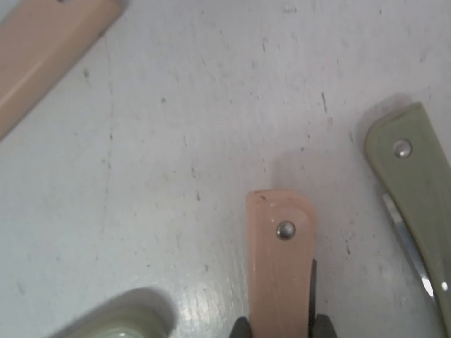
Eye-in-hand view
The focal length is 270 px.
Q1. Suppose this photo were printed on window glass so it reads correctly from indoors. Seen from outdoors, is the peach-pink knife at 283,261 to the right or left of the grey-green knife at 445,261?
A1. right

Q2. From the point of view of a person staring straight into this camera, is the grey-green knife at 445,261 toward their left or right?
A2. left

